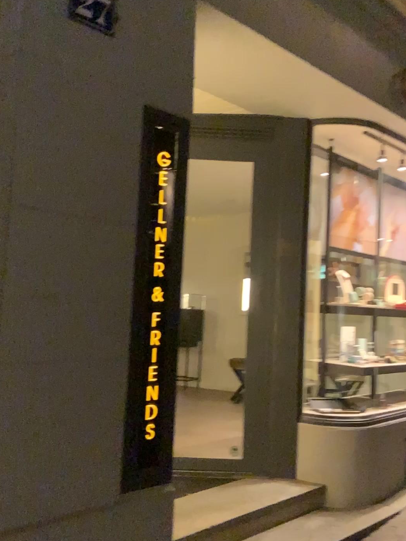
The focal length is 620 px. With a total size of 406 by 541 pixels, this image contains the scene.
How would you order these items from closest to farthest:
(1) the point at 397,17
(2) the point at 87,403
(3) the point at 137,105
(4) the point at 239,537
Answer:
(2) the point at 87,403, (3) the point at 137,105, (4) the point at 239,537, (1) the point at 397,17

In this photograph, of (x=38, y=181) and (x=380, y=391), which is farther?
(x=380, y=391)

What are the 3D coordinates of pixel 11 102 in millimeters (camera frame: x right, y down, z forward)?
(-603, -531, 1955)

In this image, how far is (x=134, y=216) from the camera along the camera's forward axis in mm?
2335

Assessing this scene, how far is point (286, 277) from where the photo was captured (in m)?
4.12

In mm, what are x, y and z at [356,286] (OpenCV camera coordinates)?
(1201, 123, 4862)

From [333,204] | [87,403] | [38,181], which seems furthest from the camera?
[333,204]

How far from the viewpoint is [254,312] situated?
160 inches

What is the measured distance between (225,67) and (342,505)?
2701 mm

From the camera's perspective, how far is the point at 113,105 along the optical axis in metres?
2.26

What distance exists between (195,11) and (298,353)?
7.89 ft

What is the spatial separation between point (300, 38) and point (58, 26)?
1593 mm

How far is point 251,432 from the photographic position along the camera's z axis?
4023mm

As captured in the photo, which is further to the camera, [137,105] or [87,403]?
[137,105]

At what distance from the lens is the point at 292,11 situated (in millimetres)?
3164

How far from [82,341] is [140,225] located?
494mm

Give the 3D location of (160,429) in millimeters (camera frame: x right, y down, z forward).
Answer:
(-167, 632, 2507)

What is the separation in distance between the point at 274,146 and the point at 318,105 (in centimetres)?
44

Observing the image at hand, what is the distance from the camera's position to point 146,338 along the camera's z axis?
93.2 inches

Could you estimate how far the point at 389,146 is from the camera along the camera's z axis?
4496mm

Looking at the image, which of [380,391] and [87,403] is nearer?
[87,403]

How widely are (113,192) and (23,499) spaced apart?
107 cm

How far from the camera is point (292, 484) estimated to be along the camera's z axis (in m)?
3.91
